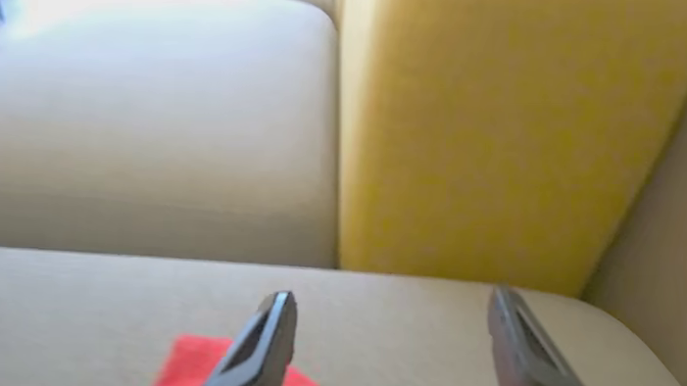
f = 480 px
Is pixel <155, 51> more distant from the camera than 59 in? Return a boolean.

False

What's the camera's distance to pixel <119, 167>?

58.7 cm.

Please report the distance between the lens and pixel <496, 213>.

48.2 cm.

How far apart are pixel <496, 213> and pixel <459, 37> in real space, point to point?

17.9 cm.

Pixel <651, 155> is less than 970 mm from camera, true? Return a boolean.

True

